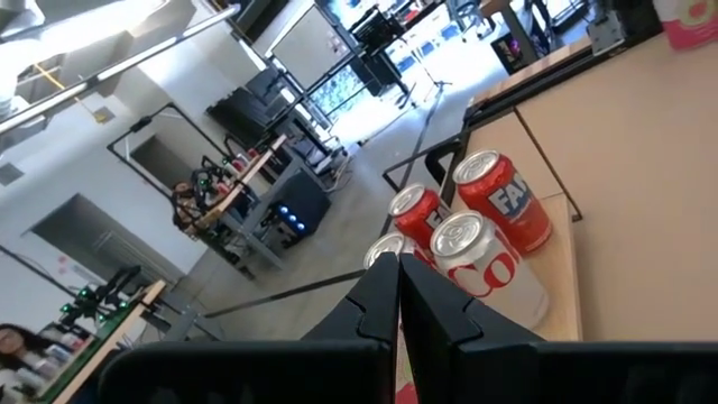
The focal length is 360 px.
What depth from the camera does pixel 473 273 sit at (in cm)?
31.5

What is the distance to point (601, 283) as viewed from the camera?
39.2 cm

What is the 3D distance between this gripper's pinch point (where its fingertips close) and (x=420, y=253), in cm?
29.1

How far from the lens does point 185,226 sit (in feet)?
11.452

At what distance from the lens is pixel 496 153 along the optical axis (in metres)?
0.389

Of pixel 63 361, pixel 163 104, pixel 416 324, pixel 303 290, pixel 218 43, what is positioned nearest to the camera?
pixel 416 324

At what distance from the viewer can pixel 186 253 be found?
14.636ft

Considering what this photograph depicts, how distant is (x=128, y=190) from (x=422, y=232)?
4.694m

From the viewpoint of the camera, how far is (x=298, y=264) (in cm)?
341.7

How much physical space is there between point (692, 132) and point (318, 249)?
305.3cm

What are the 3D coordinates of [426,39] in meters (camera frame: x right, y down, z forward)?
(0.752, -1.937, 4.204)

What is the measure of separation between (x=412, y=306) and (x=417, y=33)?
15.170ft

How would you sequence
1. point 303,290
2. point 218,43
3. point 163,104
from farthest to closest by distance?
point 218,43
point 163,104
point 303,290

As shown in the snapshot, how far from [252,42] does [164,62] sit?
3.486 ft

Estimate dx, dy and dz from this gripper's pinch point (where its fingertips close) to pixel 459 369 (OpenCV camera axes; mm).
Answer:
(5, 7, -52)

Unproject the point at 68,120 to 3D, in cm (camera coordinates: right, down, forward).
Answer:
(-326.6, -95.4, 399.2)

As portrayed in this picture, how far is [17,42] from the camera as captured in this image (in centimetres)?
250.9

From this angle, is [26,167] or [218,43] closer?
[26,167]

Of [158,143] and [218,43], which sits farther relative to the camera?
[218,43]

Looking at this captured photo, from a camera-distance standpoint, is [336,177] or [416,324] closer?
[416,324]

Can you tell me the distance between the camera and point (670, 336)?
31.3cm

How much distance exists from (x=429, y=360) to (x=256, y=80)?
15.594 ft

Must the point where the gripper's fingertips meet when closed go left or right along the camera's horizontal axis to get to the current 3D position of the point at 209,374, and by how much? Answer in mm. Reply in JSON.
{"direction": "left", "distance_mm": 25}

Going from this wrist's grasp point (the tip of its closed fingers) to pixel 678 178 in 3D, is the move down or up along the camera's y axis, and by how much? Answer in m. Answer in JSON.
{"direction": "up", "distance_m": 0.051}

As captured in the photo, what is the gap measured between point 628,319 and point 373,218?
2688mm

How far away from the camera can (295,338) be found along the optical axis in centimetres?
246.0

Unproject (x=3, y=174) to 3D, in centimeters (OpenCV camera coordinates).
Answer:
(-353.2, -31.4, 354.0)
